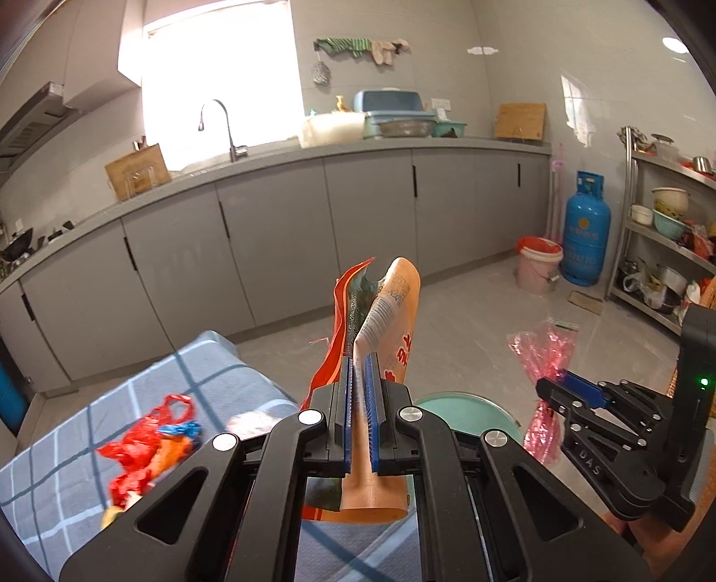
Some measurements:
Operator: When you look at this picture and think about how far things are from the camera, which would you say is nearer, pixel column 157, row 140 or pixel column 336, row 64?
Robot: Pixel column 157, row 140
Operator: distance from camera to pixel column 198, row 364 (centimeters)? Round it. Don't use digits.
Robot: Thirty-seven centimetres
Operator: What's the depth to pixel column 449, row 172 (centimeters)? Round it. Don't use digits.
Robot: One hundred twenty-one centimetres
